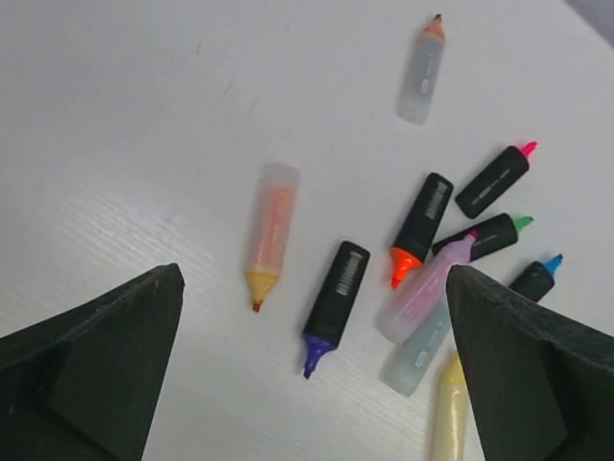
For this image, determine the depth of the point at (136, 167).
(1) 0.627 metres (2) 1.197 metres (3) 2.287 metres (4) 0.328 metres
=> (4)
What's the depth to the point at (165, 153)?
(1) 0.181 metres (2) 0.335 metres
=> (2)
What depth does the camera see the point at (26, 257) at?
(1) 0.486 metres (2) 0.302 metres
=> (2)
